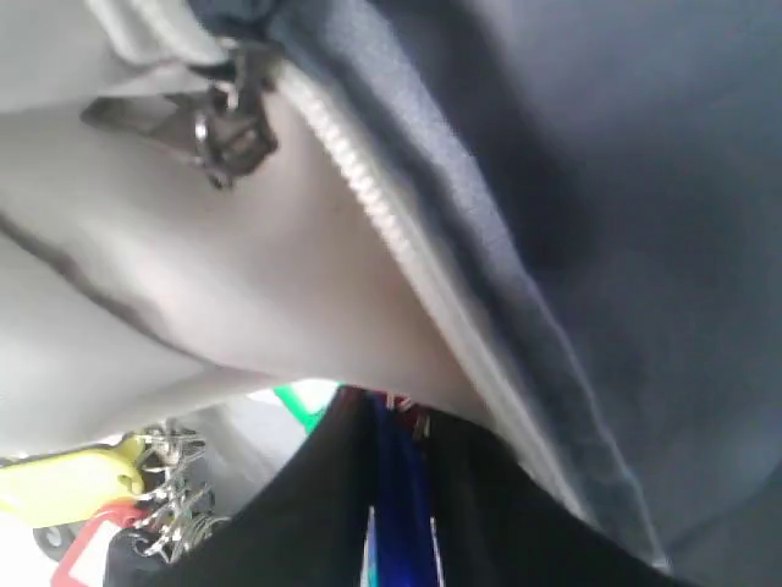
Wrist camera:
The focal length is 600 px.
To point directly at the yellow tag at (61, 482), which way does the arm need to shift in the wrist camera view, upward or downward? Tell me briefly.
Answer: Looks like down.
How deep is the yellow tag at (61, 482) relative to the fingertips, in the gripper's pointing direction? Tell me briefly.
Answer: Roughly 46 mm.
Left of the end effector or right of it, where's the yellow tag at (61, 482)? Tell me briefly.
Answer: Left.
